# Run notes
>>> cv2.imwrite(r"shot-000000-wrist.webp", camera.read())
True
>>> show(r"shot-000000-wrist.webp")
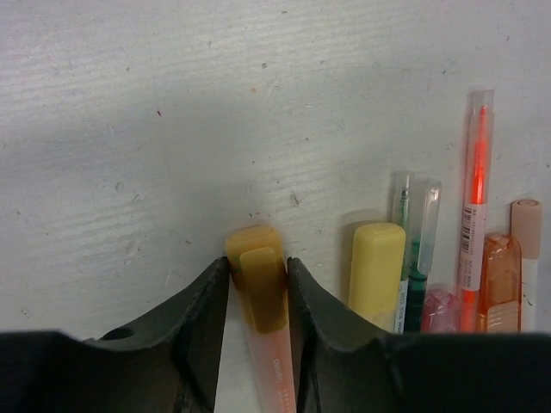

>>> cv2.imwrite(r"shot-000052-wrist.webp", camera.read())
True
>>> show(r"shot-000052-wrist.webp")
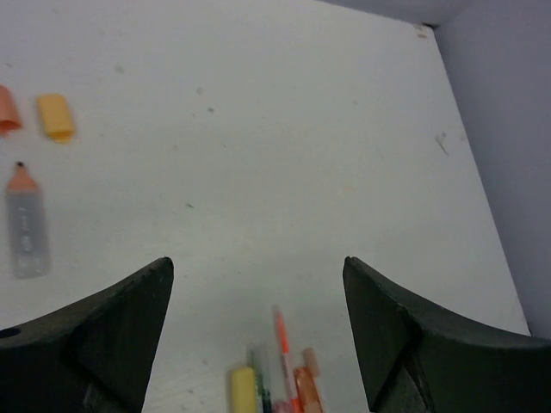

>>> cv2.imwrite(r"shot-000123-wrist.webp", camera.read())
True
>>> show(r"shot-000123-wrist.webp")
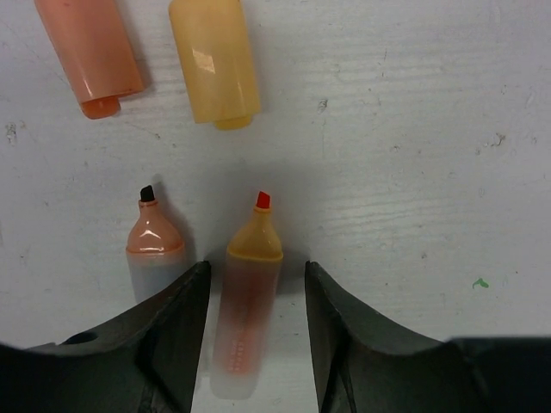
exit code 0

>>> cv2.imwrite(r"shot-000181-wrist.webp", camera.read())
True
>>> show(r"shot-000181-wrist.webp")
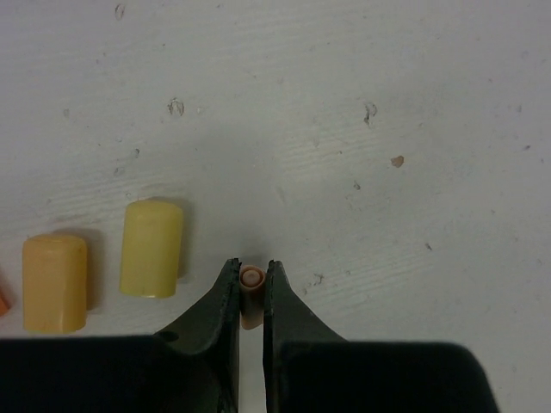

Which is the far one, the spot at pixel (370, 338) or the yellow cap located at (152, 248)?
The spot at pixel (370, 338).
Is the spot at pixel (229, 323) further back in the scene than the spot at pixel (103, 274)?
Nope.
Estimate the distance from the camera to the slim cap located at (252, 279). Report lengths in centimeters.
~12.6 centimeters.
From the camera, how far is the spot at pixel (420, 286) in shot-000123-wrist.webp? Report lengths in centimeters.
~15.9 centimeters.
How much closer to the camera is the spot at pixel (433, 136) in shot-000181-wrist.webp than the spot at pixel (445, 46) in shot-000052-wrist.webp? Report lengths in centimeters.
58.4 centimeters.
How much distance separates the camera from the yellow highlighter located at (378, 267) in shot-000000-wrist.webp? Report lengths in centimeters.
~14.6 centimeters.
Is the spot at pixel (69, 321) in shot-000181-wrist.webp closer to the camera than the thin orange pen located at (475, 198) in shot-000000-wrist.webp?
Yep.
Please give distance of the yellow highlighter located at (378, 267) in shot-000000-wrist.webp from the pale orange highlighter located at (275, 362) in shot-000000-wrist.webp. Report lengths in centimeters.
~7.1 centimeters.
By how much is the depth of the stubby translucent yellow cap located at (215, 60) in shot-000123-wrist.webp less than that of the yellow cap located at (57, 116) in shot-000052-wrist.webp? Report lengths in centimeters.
20.8 centimeters.
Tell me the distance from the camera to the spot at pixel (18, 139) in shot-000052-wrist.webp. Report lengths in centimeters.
~30.9 centimeters.
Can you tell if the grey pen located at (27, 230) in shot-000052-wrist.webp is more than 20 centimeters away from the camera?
Yep.
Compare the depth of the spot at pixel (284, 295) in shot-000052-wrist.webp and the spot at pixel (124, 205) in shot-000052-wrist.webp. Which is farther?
The spot at pixel (284, 295) in shot-000052-wrist.webp.
